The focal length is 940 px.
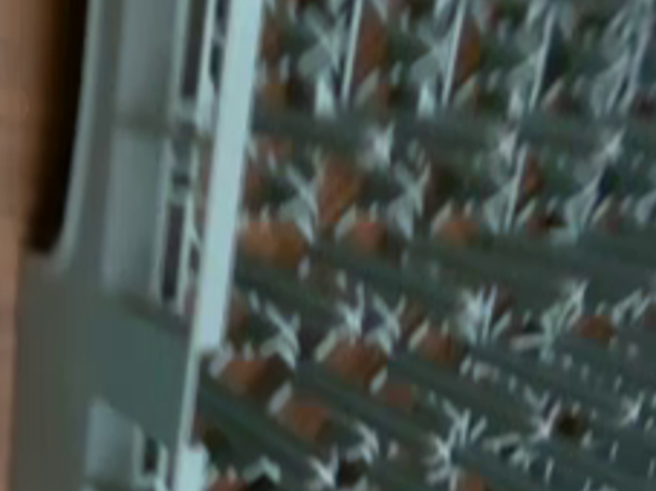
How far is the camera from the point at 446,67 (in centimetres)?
39.8

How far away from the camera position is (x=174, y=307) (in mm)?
253

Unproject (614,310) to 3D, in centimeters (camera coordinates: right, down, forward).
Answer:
(14.2, 3.5, 52.3)

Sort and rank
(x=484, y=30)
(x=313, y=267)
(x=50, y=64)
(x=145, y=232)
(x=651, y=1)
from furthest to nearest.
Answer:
1. (x=651, y=1)
2. (x=484, y=30)
3. (x=313, y=267)
4. (x=50, y=64)
5. (x=145, y=232)

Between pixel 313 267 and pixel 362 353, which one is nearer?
pixel 313 267

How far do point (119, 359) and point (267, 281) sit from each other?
100 mm

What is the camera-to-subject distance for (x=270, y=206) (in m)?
0.361

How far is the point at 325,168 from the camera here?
0.371m

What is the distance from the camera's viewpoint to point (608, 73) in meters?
0.457

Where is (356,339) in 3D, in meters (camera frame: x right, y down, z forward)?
(0.011, 0.040, 0.407)

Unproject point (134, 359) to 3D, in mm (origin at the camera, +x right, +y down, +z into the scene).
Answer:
(-55, 33, 265)

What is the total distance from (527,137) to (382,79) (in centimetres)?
8.9

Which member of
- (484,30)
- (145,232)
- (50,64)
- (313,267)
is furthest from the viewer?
(484,30)

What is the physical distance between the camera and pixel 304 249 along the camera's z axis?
37.5 centimetres

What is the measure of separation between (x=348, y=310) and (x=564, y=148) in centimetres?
13.3

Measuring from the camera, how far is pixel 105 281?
0.899 ft

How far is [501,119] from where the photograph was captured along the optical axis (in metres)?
0.426

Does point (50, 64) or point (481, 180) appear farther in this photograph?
point (481, 180)

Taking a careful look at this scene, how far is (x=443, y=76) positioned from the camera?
0.399m

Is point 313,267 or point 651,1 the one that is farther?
point 651,1

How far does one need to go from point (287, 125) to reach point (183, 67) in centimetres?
9.5

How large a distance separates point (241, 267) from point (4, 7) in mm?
127

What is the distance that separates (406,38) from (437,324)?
0.129 m
